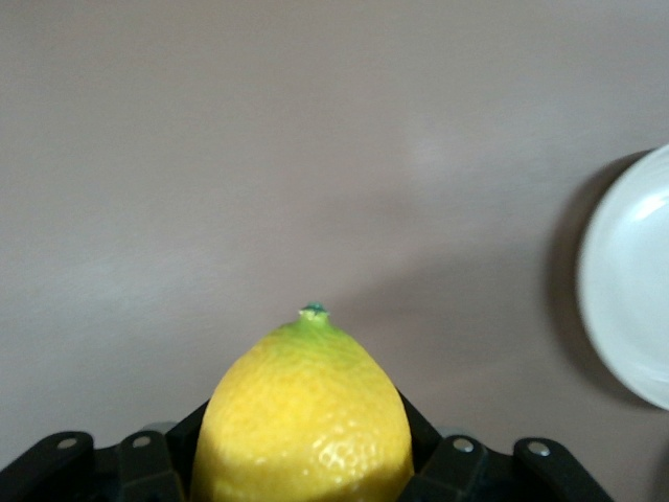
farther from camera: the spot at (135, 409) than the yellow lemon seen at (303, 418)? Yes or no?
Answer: yes
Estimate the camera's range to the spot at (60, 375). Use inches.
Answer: 11.2 inches
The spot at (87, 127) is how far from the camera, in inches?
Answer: 11.0 inches
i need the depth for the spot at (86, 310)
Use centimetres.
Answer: 28.3 centimetres
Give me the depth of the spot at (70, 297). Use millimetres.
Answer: 282 millimetres
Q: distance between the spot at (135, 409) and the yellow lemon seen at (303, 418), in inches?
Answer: 9.6 inches
